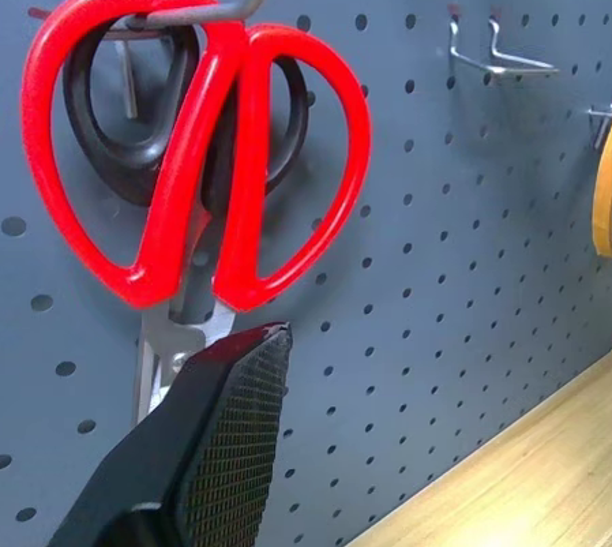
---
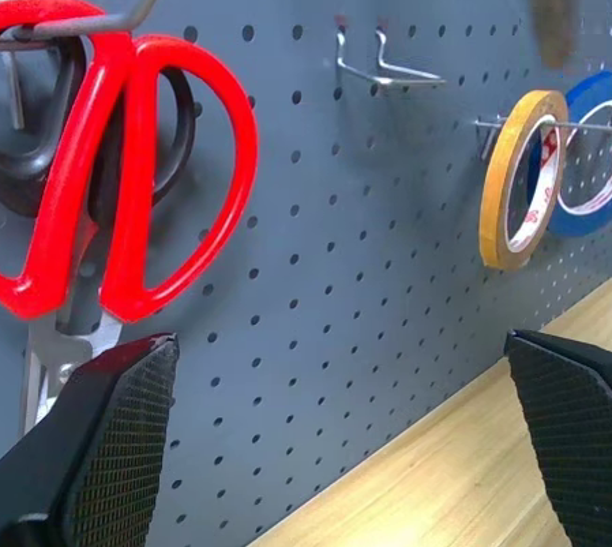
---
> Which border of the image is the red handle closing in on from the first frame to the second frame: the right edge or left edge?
left edge
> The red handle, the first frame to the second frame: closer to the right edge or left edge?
left edge
